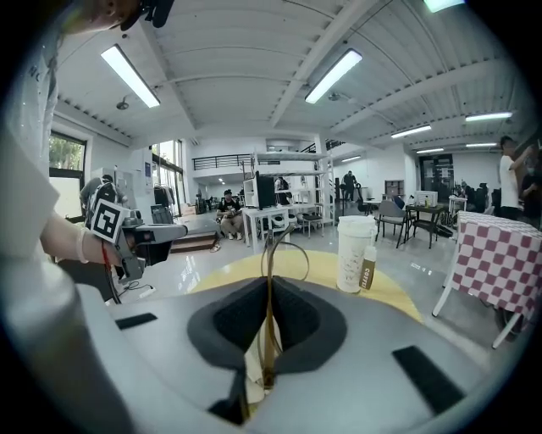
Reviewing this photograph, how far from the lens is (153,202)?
3.330 meters

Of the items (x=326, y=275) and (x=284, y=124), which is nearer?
(x=326, y=275)

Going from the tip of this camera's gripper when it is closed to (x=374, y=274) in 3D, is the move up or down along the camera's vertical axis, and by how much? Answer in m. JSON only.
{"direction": "down", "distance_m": 0.131}

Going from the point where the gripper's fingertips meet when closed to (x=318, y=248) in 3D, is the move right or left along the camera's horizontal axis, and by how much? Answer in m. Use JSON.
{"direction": "right", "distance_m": 0.820}

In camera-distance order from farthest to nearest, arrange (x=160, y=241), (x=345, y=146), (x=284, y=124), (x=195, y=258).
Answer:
(x=345, y=146) → (x=284, y=124) → (x=195, y=258) → (x=160, y=241)

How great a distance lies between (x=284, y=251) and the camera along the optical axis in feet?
1.837

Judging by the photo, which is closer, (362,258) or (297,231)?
(362,258)

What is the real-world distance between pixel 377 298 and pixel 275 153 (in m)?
2.843

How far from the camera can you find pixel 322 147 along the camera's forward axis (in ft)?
10.769

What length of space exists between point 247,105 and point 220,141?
469.6 cm

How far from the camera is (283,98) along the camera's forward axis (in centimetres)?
196.2

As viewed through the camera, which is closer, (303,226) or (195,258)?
(195,258)

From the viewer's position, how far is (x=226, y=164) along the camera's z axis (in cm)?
627.7

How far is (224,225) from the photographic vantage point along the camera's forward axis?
2.869m

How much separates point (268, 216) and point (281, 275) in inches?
85.90

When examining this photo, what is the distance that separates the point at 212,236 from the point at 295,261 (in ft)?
8.852

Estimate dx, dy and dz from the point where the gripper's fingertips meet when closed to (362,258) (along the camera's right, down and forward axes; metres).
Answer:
(0.199, 0.036, 0.118)

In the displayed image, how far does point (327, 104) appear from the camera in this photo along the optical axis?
7.076ft

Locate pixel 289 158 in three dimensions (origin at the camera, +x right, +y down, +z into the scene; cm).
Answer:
(46.0, -142.1, 300.4)

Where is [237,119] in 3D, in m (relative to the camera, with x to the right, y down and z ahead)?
(-0.816, -2.346, 2.670)

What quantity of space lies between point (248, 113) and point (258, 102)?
1.452 ft

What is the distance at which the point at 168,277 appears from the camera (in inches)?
56.59

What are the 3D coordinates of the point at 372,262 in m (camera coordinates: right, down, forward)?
(0.202, 0.094, 0.207)

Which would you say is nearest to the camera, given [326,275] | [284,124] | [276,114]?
[326,275]

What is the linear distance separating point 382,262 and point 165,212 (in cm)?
539.0

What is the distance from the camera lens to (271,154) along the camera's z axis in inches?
103.93

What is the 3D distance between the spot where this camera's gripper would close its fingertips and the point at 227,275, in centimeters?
36.4
